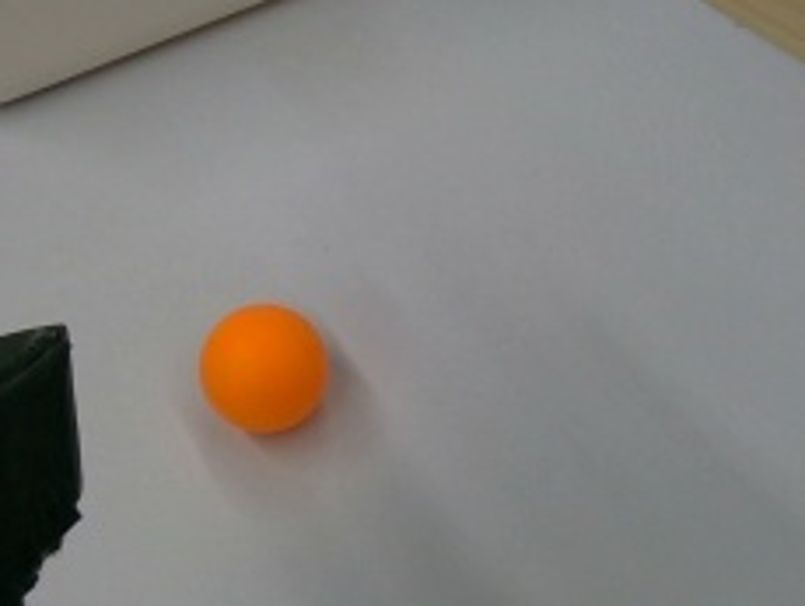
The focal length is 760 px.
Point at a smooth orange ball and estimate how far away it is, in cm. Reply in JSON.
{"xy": [264, 359], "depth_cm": 22.3}
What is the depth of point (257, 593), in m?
0.216
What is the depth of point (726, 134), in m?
0.320
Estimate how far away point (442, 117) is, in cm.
33.1
